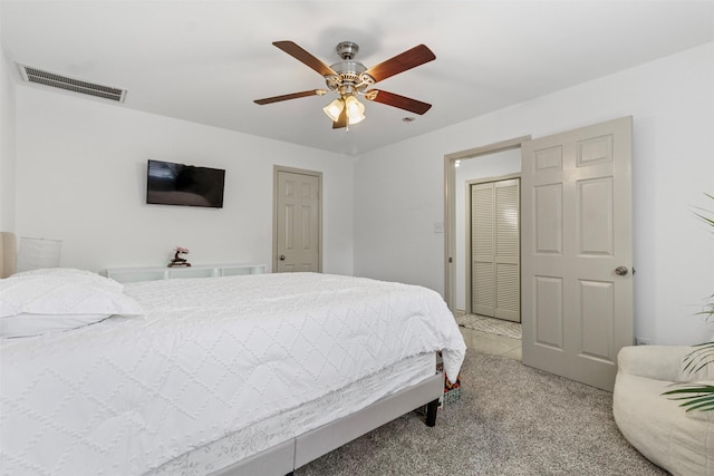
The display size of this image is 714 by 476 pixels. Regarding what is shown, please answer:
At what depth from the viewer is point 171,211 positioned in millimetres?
3746

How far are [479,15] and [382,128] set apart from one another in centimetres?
209

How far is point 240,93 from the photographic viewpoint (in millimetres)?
3096

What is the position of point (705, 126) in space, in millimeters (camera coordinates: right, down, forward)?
(2367, -757, 2332)

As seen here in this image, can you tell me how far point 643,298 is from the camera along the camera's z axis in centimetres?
258

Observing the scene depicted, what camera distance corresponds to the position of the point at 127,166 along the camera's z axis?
348 cm

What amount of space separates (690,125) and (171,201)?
4.50 m

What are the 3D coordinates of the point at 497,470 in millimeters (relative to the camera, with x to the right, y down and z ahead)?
(683, 1138, 1676)

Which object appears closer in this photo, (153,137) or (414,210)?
(153,137)

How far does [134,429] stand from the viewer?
1050 millimetres

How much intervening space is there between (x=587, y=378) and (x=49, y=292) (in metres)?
3.39

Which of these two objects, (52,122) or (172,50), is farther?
(52,122)

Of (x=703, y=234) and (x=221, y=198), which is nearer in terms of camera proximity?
(x=703, y=234)

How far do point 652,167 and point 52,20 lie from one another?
415cm

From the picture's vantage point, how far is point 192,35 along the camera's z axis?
87.7 inches

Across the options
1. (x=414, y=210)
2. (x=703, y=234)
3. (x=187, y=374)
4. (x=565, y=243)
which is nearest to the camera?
(x=187, y=374)

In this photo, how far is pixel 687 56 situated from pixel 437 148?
7.09 feet

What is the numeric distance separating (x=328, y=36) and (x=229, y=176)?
7.96 ft

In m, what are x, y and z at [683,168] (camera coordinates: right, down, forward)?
(2.30, -0.49, 2.42)

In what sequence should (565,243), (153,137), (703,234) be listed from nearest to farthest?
1. (703,234)
2. (565,243)
3. (153,137)

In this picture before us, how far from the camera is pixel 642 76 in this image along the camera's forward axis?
2602 mm

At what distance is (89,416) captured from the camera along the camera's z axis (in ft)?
3.24

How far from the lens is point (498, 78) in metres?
2.80
